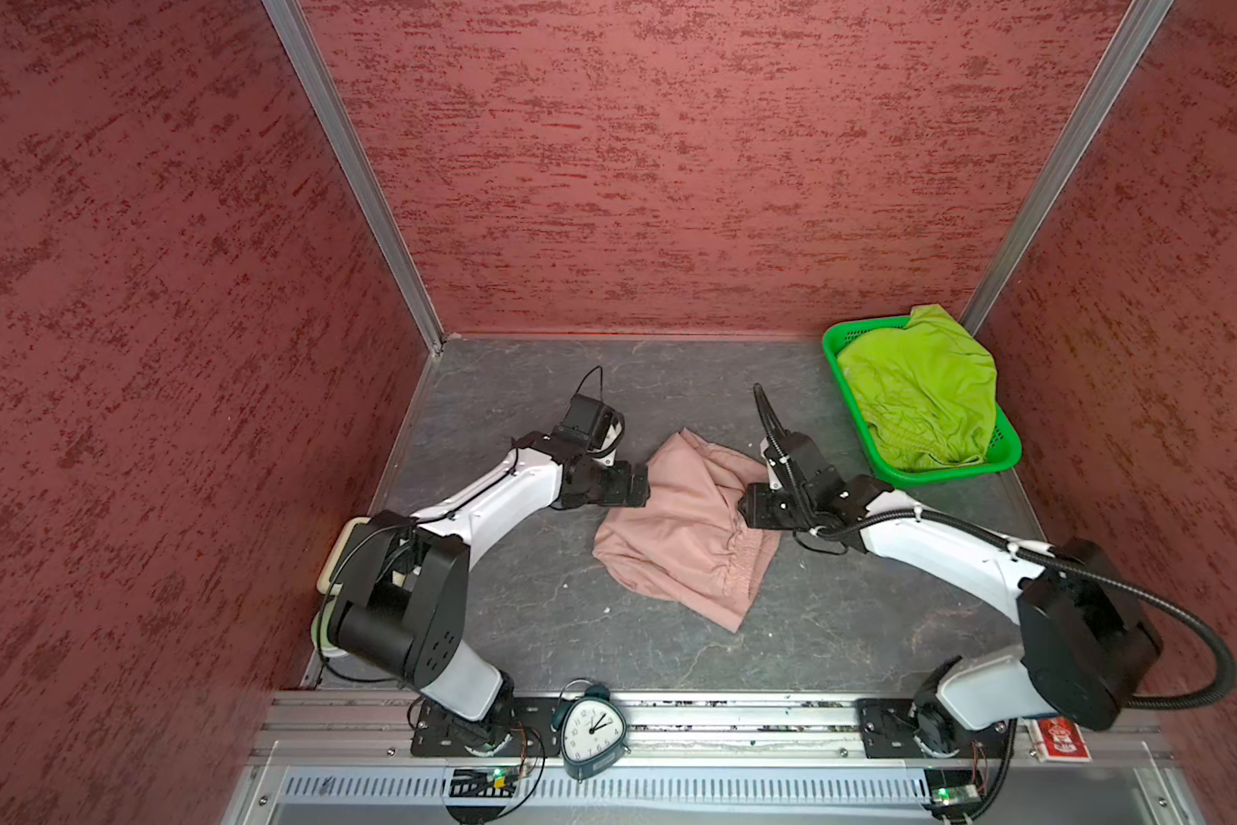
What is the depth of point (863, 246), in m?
1.08
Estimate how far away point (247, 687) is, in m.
0.73
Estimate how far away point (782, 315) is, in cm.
122.0
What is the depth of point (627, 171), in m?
0.95
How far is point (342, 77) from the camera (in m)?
0.85
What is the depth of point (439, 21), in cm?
78.3
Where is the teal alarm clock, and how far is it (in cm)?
(592, 729), 71.7 cm
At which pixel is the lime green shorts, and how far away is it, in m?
(924, 390), 1.089 m
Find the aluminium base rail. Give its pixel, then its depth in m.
(342, 728), 0.768 m
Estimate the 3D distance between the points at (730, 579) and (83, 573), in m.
0.73
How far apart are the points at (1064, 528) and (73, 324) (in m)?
1.36
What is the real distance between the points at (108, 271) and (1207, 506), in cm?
127.2
